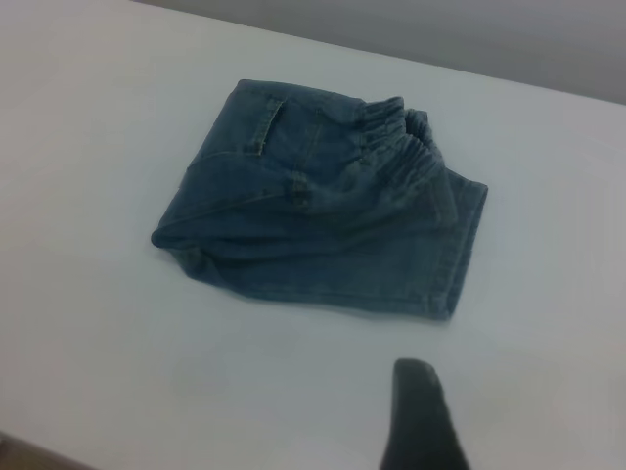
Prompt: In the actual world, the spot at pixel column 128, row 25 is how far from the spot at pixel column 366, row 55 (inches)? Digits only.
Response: 12.8

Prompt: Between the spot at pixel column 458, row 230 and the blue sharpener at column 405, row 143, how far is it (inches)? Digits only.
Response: No blue sharpener in this image

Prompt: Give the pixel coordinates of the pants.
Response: column 323, row 214

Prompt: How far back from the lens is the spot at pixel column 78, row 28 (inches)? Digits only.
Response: 31.8

